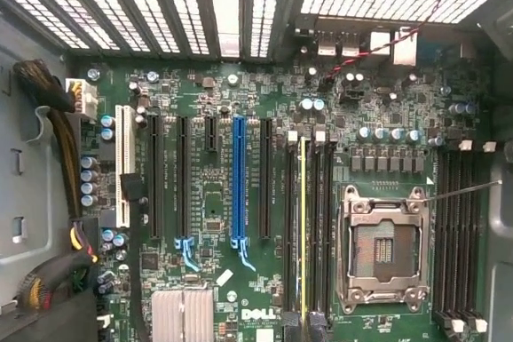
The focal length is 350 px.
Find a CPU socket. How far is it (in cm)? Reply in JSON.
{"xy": [382, 236], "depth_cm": 27.9}
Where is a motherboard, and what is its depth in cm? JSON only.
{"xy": [290, 178], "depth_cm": 26.8}
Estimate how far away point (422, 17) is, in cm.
23.4
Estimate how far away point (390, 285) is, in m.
0.279
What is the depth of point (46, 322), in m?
0.181
